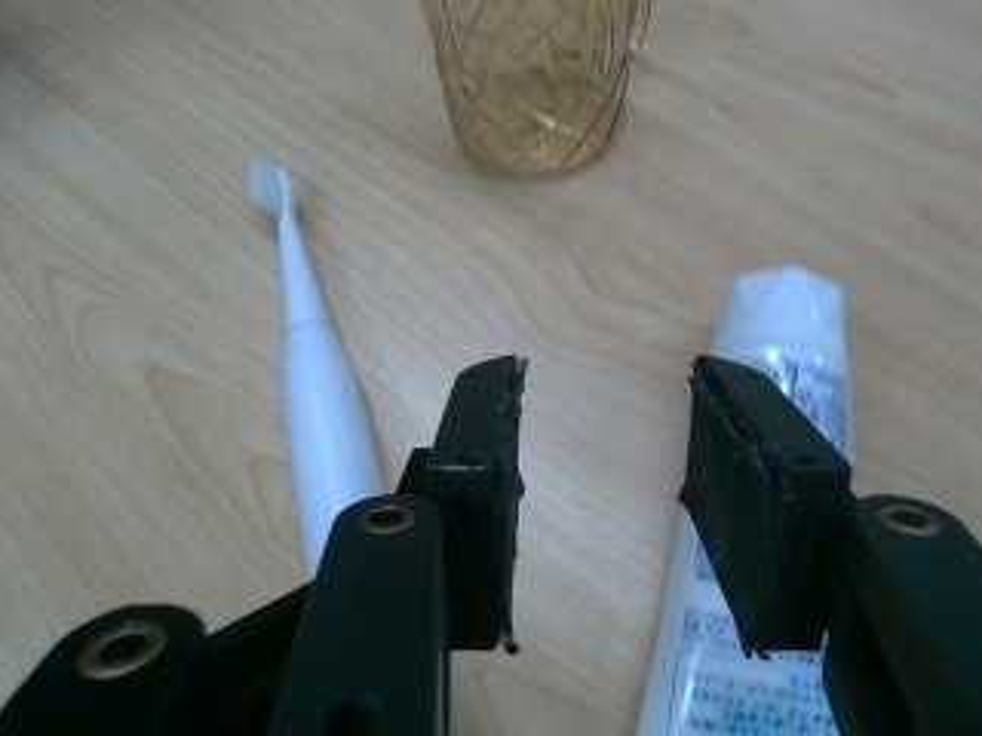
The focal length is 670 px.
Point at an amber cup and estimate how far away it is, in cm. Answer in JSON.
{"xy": [538, 78], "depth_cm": 22.8}
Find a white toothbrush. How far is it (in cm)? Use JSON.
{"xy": [317, 415], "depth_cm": 20.3}
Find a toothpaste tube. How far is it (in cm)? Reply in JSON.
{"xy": [725, 682], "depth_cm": 15.6}
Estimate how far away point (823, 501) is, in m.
0.071
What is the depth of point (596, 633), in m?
0.183
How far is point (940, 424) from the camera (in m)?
0.208
